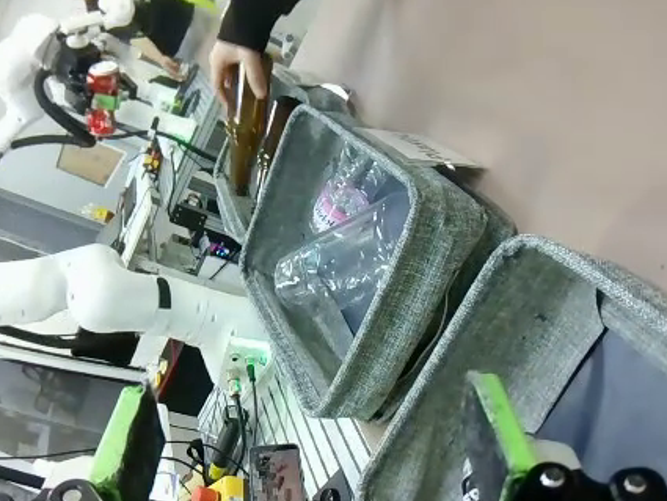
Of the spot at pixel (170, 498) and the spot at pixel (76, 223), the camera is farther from the spot at pixel (76, 223).
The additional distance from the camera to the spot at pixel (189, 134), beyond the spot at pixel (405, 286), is 191.2 centimeters.
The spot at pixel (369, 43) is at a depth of 78.9 centimeters.
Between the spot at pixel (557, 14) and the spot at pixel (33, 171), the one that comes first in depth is the spot at pixel (557, 14).
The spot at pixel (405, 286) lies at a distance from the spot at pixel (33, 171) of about 515.6 centimeters.
